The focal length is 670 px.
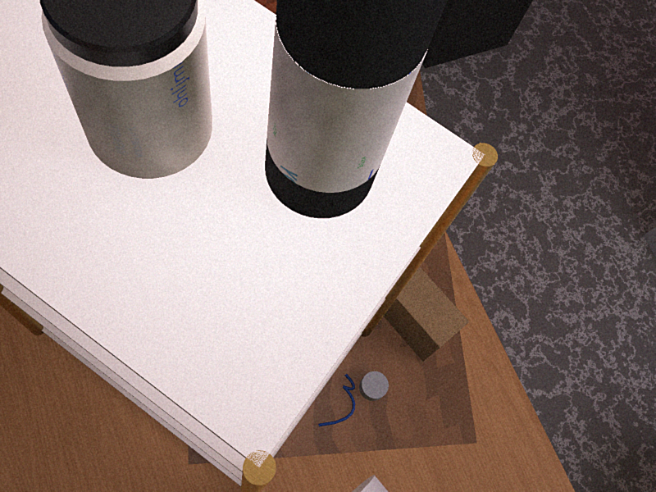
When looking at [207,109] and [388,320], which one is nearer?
[207,109]

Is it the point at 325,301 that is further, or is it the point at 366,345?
the point at 366,345

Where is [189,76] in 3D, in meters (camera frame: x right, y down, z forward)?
(-0.075, -0.092, 0.368)

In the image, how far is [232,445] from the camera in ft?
1.288

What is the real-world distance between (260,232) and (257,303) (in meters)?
0.049

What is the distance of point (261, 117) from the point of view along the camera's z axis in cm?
47.6

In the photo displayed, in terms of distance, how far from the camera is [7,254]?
16.45 inches

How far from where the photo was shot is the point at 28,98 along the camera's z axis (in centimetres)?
45.9

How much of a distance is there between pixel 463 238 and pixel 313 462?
1220 millimetres

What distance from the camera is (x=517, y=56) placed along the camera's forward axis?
7.407 ft

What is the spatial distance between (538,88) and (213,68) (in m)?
1.940

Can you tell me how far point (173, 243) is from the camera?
43.3 cm

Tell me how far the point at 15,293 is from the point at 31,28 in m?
0.224

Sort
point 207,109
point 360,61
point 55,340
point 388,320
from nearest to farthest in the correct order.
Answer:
1. point 360,61
2. point 207,109
3. point 55,340
4. point 388,320

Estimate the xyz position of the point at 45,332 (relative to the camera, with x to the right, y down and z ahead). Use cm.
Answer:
(-37.2, 11.4, 88.9)

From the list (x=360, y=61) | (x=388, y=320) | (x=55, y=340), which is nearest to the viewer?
(x=360, y=61)

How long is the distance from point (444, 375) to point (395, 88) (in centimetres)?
68.4

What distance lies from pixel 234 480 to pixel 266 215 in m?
0.517

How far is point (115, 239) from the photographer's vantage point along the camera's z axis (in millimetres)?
430

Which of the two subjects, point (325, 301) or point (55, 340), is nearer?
point (325, 301)

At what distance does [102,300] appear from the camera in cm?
41.4

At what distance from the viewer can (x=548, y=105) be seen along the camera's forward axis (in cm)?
220.1

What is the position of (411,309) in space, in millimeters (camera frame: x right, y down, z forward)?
(109, 83, 881)
